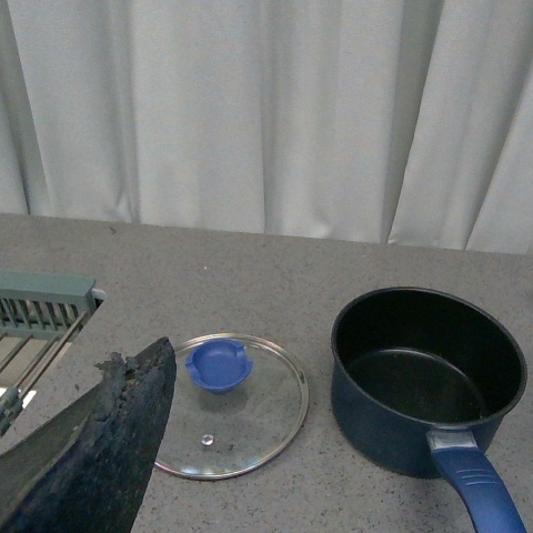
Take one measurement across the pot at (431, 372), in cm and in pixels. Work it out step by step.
Real size: about 14.9 cm
Opposite edges: (333, 409), (509, 410)
Size in pixels = sqrt((509 - 333)^2 + (410 - 409)^2) = 176 px
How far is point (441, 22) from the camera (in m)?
0.524
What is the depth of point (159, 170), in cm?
66.9
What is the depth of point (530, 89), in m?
0.556
